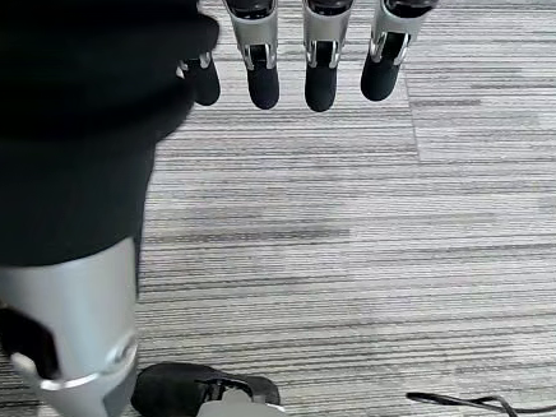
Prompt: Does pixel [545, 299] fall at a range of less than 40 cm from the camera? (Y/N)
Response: N.

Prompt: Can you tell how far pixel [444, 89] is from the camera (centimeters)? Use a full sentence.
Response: Relative to the camera, pixel [444, 89] sits at a depth of 70.9 cm.

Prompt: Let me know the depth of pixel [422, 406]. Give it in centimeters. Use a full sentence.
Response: Measured from the camera, pixel [422, 406] is 56.3 cm away.

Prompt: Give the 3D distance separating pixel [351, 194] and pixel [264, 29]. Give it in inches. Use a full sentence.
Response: The actual distance between pixel [351, 194] and pixel [264, 29] is close to 20.4 in.

